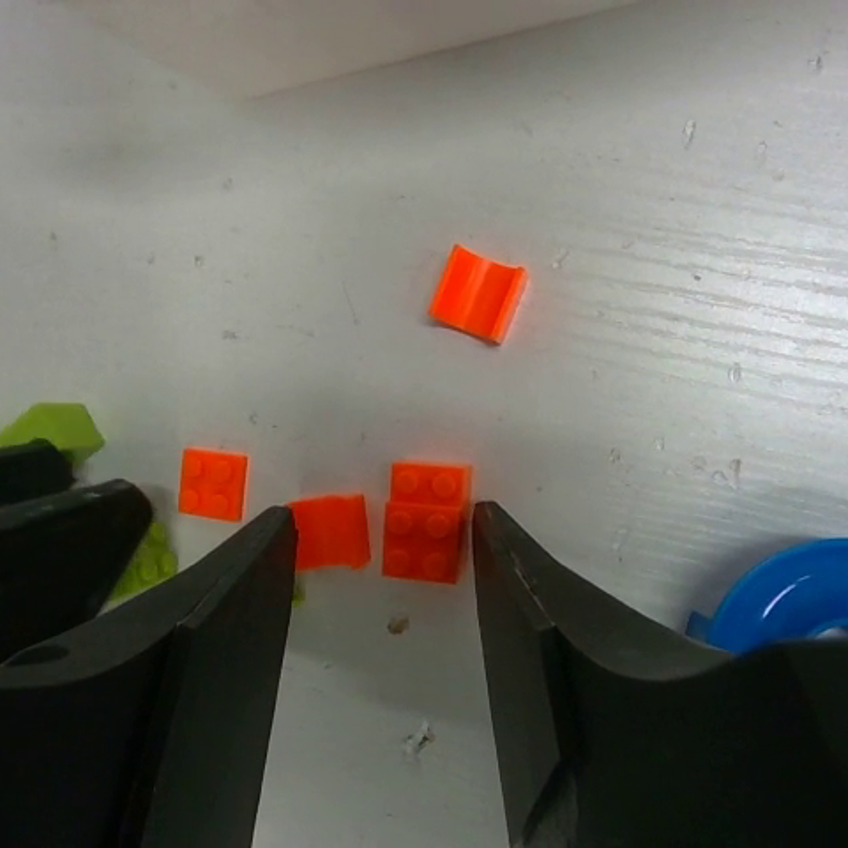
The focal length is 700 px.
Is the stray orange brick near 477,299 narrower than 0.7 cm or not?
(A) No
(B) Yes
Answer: A
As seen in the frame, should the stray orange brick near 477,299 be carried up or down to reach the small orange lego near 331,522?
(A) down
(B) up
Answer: A
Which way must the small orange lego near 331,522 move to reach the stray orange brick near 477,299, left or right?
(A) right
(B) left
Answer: A
